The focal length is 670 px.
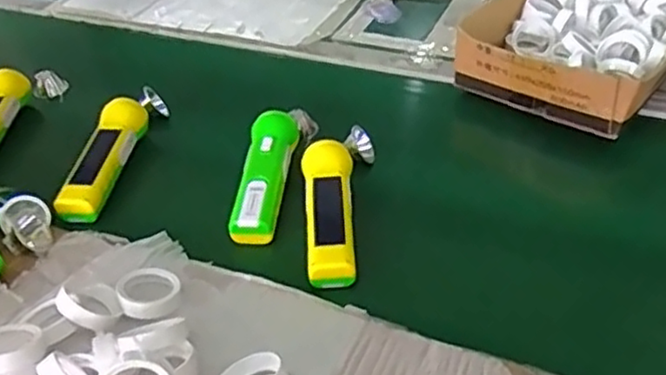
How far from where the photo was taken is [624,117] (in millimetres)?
655

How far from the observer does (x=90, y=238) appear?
64.6 centimetres

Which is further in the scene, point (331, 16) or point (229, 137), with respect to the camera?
point (331, 16)

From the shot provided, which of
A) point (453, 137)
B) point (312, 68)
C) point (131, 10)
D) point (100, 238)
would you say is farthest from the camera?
point (131, 10)

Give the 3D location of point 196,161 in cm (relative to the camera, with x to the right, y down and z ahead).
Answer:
(-16.0, -3.1, 79.8)

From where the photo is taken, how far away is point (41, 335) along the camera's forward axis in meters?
0.511

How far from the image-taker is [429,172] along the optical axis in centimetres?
78.2

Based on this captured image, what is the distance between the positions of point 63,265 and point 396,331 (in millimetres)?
303

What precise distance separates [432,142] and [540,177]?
0.130m

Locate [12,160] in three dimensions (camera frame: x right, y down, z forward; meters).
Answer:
(-0.388, -0.033, 0.830)

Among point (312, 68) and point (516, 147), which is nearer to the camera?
point (516, 147)

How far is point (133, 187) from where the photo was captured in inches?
29.56

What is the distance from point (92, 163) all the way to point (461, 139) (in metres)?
0.408

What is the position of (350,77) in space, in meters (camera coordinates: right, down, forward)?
(0.023, -0.140, 0.849)

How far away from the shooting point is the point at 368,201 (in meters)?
0.771

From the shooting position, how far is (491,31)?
80.0 centimetres

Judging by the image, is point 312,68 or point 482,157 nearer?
point 482,157

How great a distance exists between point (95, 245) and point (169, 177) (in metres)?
0.160

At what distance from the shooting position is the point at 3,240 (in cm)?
61.6

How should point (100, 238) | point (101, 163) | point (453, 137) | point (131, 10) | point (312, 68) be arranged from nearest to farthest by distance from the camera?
point (100, 238), point (101, 163), point (453, 137), point (312, 68), point (131, 10)

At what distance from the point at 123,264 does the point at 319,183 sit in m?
0.194

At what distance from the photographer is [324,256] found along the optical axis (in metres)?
0.590

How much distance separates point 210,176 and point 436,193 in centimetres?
26.5
